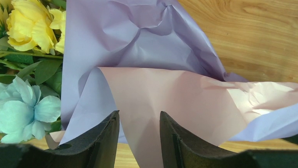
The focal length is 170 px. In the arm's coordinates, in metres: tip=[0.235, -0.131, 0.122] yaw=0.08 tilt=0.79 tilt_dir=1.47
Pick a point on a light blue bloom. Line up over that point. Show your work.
Light blue bloom: at (23, 110)
Spot straight below the gripper: (136, 111)
Gap right in the picture: about -0.107 m
Gap up in the picture: about 0.000 m
Picture right, in the arm's axes = (cos(yaw), sin(yaw)) = (cos(0.08), sin(0.08)) = (0.997, 0.080)
Picture up, in the arm's axes = (-sin(yaw), cos(yaw)) = (-0.080, 0.997)
Move = gap right * picture right + gap up * picture up = -0.107 * (0.997, 0.080) + 0.000 * (-0.080, 0.997) = (-0.107, -0.009) m
New position = tip + move = (0.235, -0.131) + (-0.107, -0.009) = (0.128, -0.140) m
Length of the move = sqrt((-0.107)^2 + (-0.009)^2) = 0.107 m
Lined up to begin with (within 0.02 m)? 0.107 >= 0.02, so no
